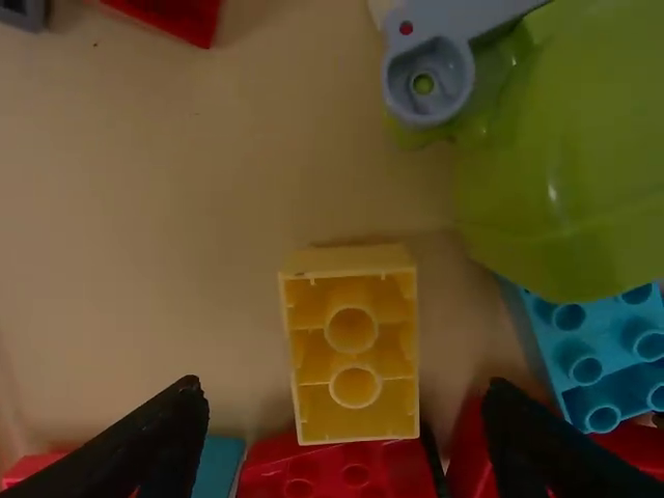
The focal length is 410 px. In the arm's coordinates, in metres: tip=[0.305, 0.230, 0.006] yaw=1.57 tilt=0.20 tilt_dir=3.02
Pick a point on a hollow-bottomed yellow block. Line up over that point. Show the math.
Hollow-bottomed yellow block: pixel (349, 298)
Going straight down, the gripper lands at: (341, 378)
Offset right in the image ≈ 0.002 m
Offset up in the image ≈ 0.021 m
Image right, in the arm's axes = (cos(yaw), sin(yaw)) = (cos(1.57), sin(1.57)) = (0.001, 1.000)
Image up, in the arm's axes = (-sin(yaw), cos(yaw)) = (-1.000, 0.001)
Move = offset right × image right + offset up × image up = 0.002 × (0.001, 1.000) + 0.021 × (-1.000, 0.001) = (-0.021, 0.002) m
New position = tip + move = (0.305, 0.230) + (-0.021, 0.002) = (0.284, 0.232) m
Length of the move = √((-0.021)² + 0.002²) = 0.021 m
Lined up before the move (within 0.02 m)? 0.021 ≥ 0.02, so no
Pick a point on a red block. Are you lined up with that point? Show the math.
Red block: pixel (371, 469)
Going straight down, the gripper lands at: (341, 378)
Offset right in the image ≈ 0.008 m
Offset up in the image ≈ -0.029 m
Image right, in the arm's axes = (cos(yaw), sin(yaw)) = (cos(1.57), sin(1.57)) = (0.001, 1.000)
Image up, in the arm's axes = (-sin(yaw), cos(yaw)) = (-1.000, 0.001)
Move = offset right × image right + offset up × image up = 0.008 × (0.001, 1.000) + (-0.029) × (-1.000, 0.001) = (0.029, 0.008) m
New position = tip + move = (0.305, 0.230) + (0.029, 0.008) = (0.334, 0.238) m
Length of the move = √(0.029² + 0.008²) = 0.030 m
Lined up (within 0.02 m)? 0.030 ≥ 0.02, so no
